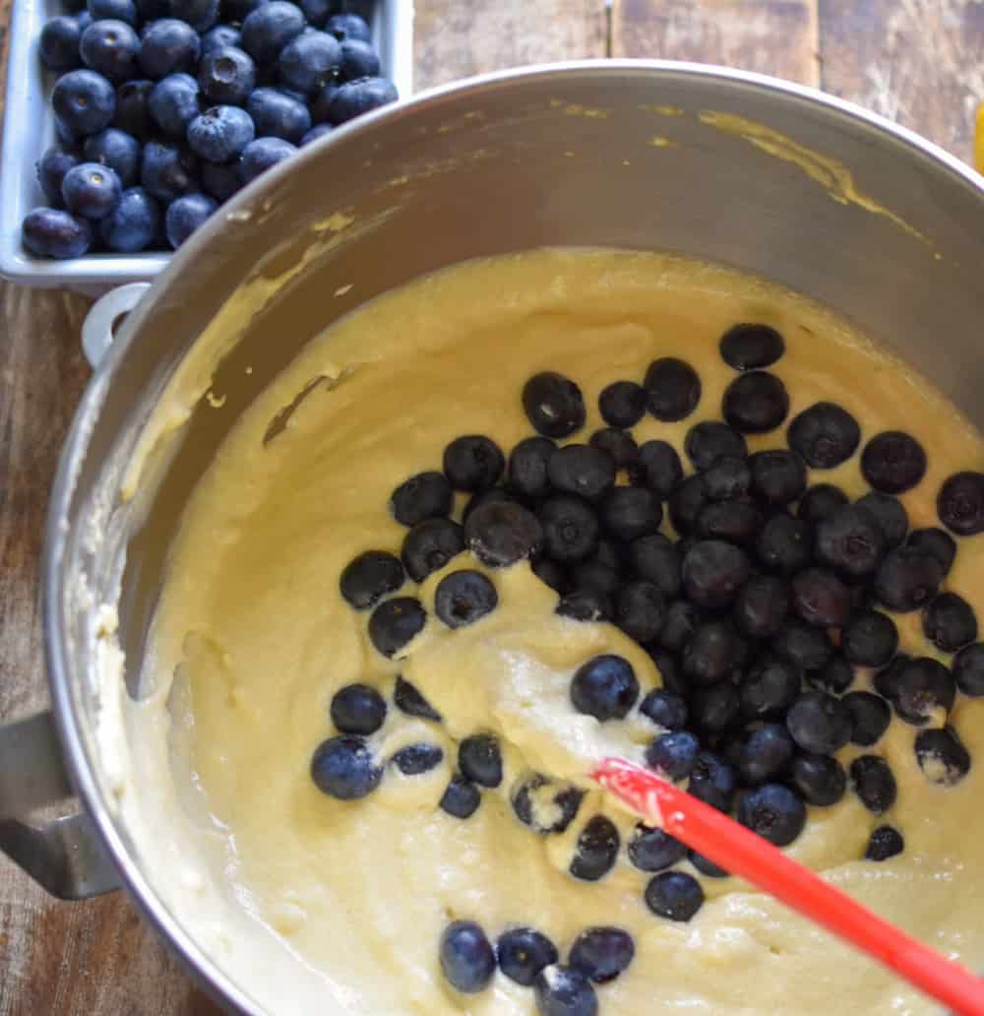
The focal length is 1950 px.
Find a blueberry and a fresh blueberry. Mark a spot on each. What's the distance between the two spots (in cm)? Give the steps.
Blueberry: at (851, 541), depth ≈ 40.1 cm
Fresh blueberry: at (56, 233), depth ≈ 42.5 cm
Gap across the image ≈ 18.2 cm
Depth gap = 42.5 - 40.1 = 2.4 cm
Straight-line distance = sqrt(gap across the image^2 + depth gap^2) = sqrt(18.2^2 + 2.4^2) = 18.4 cm
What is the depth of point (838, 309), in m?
0.409
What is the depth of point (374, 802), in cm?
39.7
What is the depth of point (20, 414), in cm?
44.0
